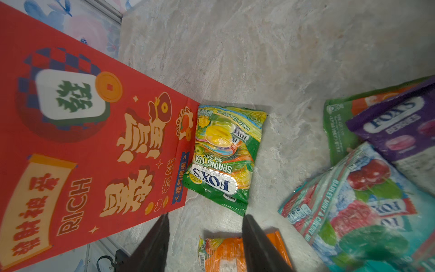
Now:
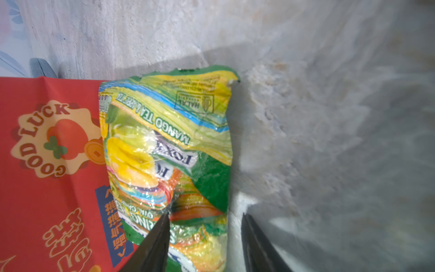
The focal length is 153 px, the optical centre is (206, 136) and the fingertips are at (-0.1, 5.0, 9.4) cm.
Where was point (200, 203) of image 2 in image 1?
[246, 154]
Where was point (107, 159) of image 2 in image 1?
[201, 135]
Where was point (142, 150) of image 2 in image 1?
[228, 131]
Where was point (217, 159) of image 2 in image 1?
[256, 139]
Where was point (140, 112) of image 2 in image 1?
[232, 117]
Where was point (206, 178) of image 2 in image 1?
[250, 145]
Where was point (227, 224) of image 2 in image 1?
[253, 167]
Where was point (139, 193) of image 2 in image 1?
[218, 150]
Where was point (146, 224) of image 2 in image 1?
[216, 165]
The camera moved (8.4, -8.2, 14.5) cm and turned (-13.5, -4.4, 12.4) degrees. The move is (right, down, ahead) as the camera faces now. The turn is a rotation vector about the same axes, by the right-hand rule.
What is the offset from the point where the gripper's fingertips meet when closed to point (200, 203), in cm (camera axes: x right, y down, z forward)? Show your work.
In image 1: (246, 154)
Lens distortion: small
Corrected for the turn = (246, 154) rotated by (13.5, 4.4, -12.4) degrees = (258, 107)
Disparity in y = 107 − 203 = -96 px
Pixels from centre = 107 − 136 = -29 px
Depth = (focal length × move down − pixels from centre × move ahead) / disparity = (153 × (-8.2) − (-29) × 14.5) / (-96) = (-1254.6 − (-420.5)) / (-96) = -834.1 / (-96) = 8.7 cm
Right of the camera ≈ -0.3 cm
Down from the camera ≈ 3.6 cm
Offset = (right, down, depth) − fingertips = (-0.3, 3.6, 8.7) − (-0.1, 5.0, 9.4) = (-0.2, -1.4, -0.7) cm
Between the fingers? maybe
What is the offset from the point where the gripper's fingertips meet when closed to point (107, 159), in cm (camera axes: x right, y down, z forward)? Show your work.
In image 1: (201, 135)
Lens distortion: small
Corrected for the turn = (201, 135) rotated by (13.5, 4.4, -12.4) degrees = (209, 98)
Disparity in x = 209 − 107 = 102 px
Pixels from centre = 209 − 206 = 3 px
Depth = (focal length × move right − pixels from centre × move ahead) / disparity = (153 × 8.4 − 3 × 14.5) / 102 = (1285.2 − 43.5) / 102 = 1241.7 / 102 = 12.2 cm
Right of the camera ≈ -7.8 cm
Down from the camera ≈ 1.7 cm
Offset = (right, down, depth) − fingertips = (-7.8, 1.7, 12.2) − (-0.1, 5.0, 9.4) = (-7.7, -3.3, 2.8) cm
Between the fingers? no
